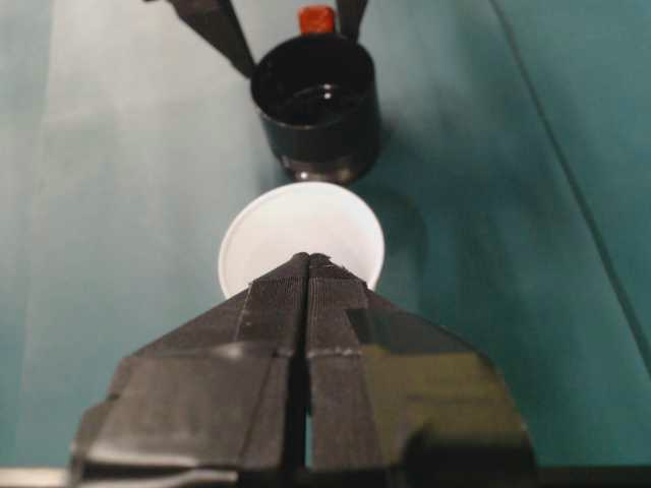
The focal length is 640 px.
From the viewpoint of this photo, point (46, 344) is 374 mm away.
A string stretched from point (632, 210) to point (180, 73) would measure 326 mm.
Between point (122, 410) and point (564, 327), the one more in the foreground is point (122, 410).
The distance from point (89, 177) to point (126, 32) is 146 mm.
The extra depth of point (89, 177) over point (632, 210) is 72 mm.
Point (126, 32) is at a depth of 504 mm.
